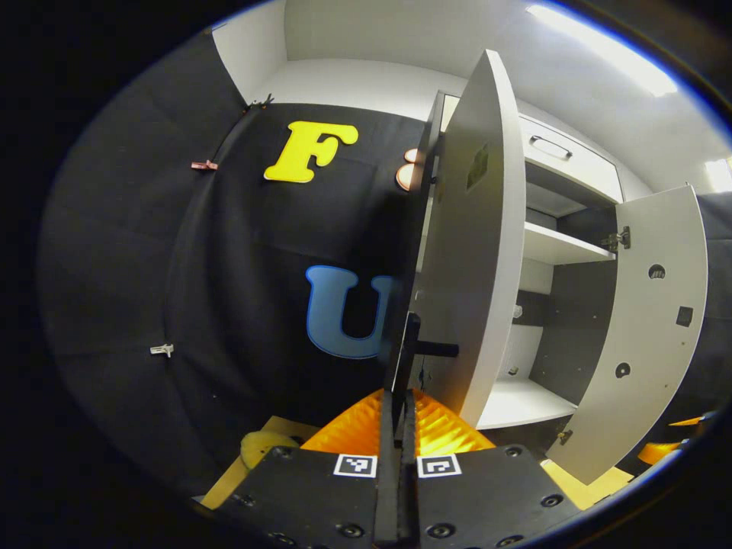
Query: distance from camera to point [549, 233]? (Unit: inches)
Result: 14.5 in
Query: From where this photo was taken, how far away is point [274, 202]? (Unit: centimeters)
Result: 70.5 cm
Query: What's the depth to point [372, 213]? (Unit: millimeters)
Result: 736 mm
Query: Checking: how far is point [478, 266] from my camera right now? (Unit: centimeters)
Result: 13.2 cm
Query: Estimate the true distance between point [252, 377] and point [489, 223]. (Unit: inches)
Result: 32.7 in
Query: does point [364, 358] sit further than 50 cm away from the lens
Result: yes
